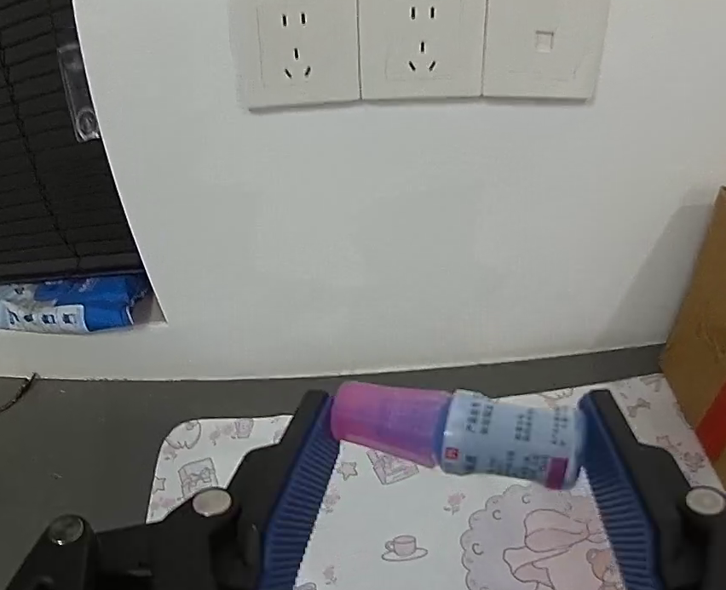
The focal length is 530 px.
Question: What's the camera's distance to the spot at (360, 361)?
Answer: 53.7 centimeters

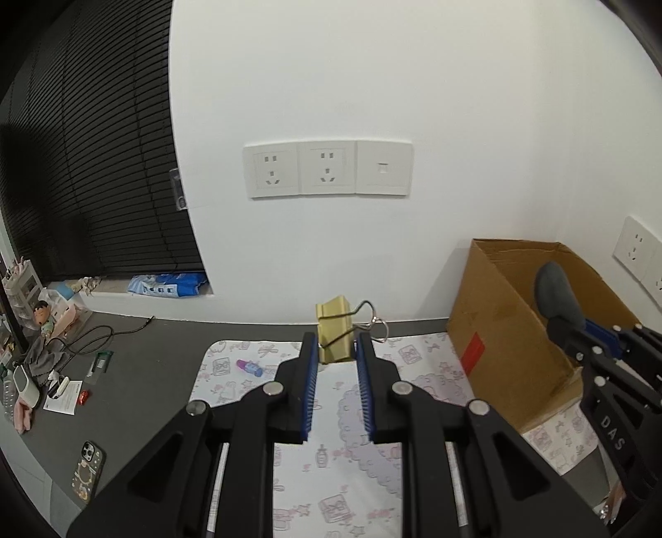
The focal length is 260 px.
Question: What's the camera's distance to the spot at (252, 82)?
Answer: 27.8 centimeters

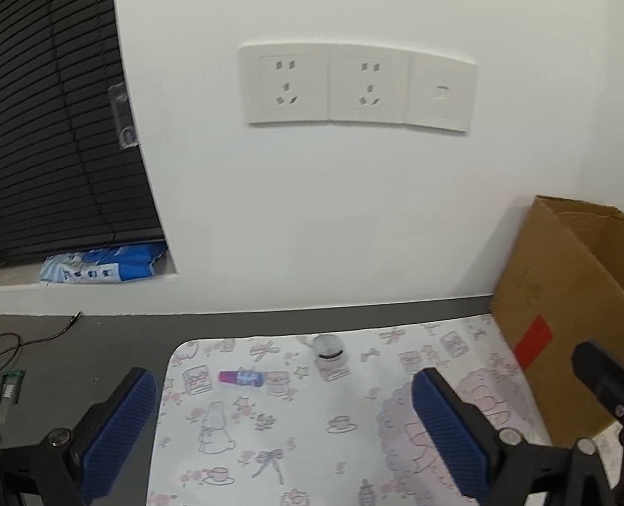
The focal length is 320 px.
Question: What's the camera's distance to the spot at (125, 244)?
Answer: 42.9 centimeters

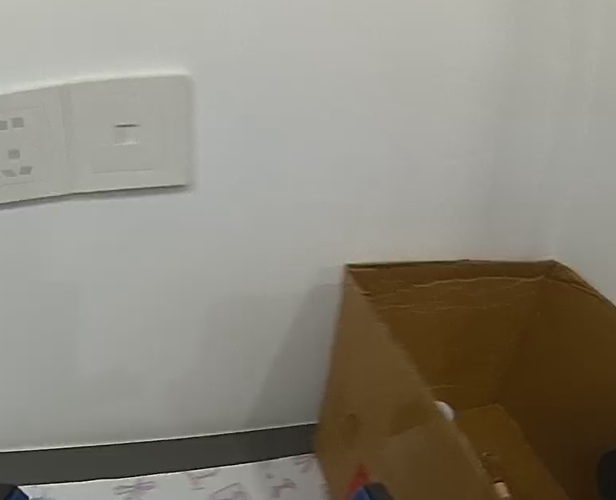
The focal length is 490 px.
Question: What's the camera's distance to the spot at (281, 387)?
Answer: 49.5 centimeters

